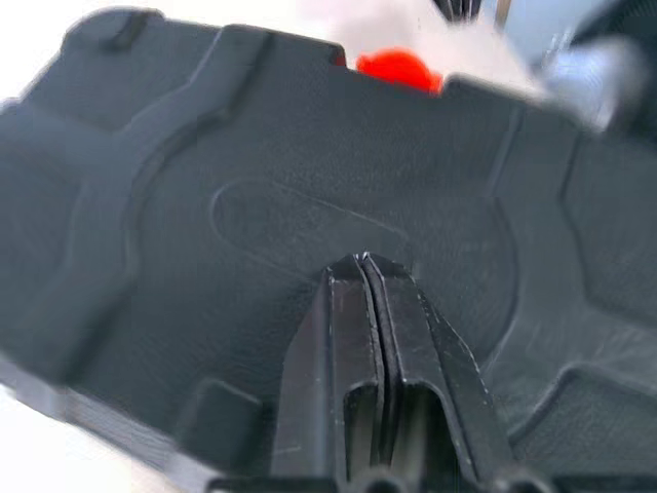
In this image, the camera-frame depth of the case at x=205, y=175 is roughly 0.114 m.
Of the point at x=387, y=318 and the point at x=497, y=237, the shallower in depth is the point at x=387, y=318.
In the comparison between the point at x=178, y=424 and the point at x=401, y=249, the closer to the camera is the point at x=178, y=424.
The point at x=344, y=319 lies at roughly 0.069 m from the camera.
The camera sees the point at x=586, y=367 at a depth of 0.094 m.
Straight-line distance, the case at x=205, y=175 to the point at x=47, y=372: 0.062 m.
